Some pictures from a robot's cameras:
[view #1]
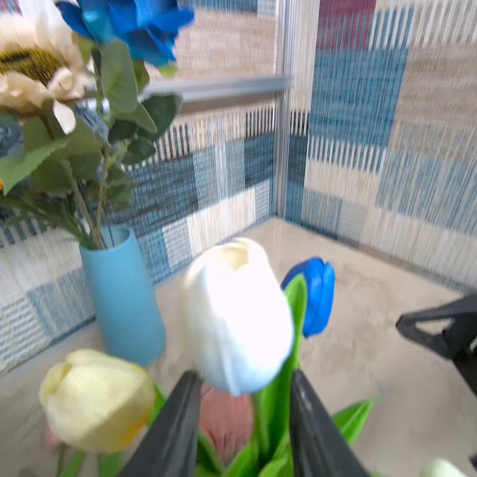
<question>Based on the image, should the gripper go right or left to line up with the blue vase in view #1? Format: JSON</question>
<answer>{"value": "left"}</answer>
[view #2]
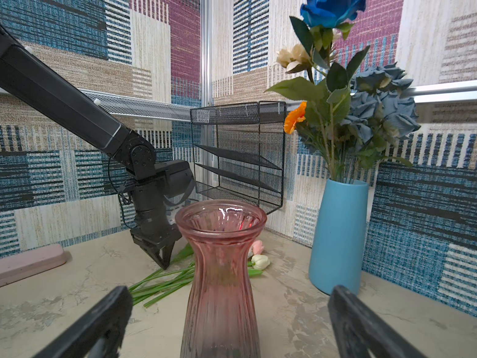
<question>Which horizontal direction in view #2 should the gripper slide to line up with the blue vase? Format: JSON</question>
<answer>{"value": "right"}</answer>
